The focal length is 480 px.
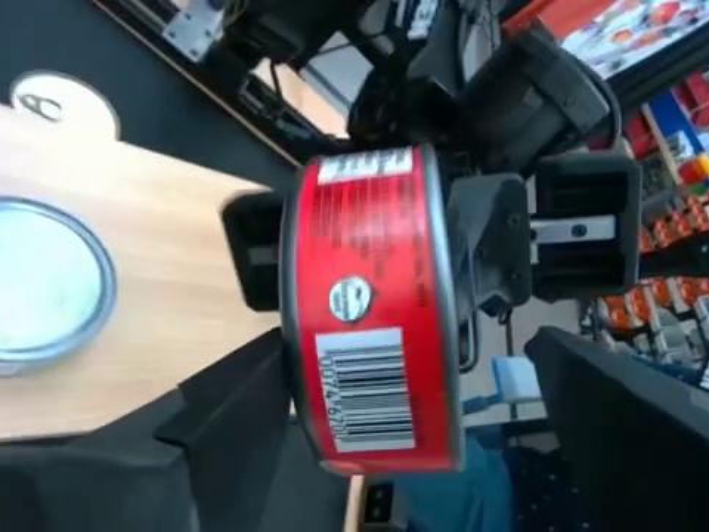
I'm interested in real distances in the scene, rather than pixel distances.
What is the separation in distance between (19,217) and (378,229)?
229 mm

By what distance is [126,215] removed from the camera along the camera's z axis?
322 mm

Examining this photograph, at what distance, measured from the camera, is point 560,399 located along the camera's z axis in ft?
0.301

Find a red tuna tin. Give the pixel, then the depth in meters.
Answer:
(374, 296), 0.090 meters

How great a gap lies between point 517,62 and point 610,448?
0.238 meters

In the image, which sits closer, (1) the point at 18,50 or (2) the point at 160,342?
(2) the point at 160,342

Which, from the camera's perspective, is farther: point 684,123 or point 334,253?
point 684,123

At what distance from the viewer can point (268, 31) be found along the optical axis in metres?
0.574

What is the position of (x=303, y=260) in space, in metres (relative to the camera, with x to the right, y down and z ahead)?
(-0.010, -0.001, 0.095)

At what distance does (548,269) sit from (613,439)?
0.510ft

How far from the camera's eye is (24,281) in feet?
0.762

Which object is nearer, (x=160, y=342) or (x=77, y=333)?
(x=77, y=333)

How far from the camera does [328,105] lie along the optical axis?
2.774 ft

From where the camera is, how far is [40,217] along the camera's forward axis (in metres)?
0.250

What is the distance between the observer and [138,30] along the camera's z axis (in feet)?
1.981

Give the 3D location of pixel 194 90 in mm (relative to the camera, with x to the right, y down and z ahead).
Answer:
(-209, -228, 630)

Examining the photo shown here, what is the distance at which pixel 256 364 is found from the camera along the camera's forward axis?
8.3 cm

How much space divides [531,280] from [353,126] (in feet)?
0.638
